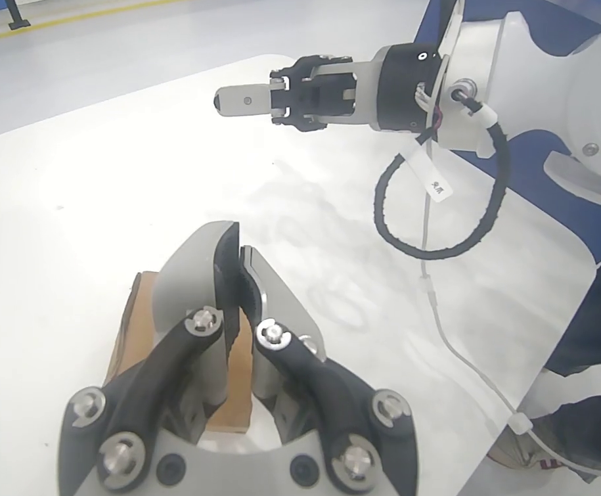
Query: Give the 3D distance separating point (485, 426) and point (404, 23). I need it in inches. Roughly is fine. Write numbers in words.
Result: one hundred thirty-one inches
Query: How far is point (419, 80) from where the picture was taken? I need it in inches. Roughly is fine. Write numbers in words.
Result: eight inches
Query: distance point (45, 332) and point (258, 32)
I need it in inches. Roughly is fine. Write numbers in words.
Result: one hundred four inches
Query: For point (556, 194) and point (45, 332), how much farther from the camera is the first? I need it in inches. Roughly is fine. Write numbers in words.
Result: eight inches
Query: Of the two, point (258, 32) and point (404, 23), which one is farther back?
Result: point (404, 23)
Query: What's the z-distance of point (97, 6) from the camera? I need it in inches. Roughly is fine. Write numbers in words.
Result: eighty-six inches
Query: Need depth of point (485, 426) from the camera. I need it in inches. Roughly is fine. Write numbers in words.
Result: ten inches
